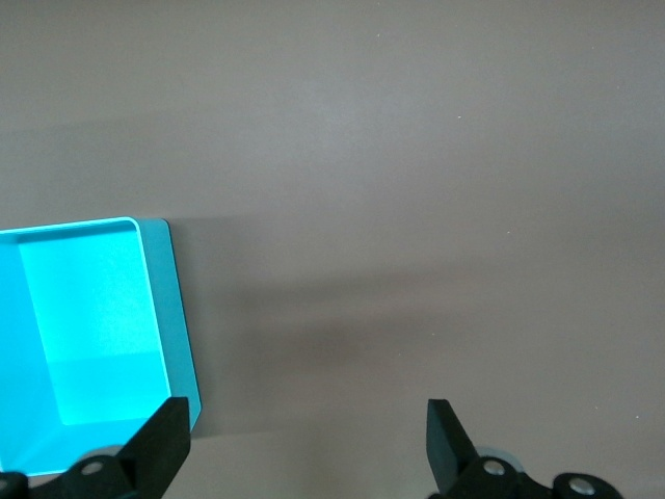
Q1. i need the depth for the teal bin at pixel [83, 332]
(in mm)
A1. 603 mm

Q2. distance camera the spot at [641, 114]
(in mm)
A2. 538 mm

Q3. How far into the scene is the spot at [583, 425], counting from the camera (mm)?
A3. 621 mm

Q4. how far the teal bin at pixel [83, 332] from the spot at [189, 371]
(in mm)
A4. 176 mm

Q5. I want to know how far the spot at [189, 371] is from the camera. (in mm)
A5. 589 mm

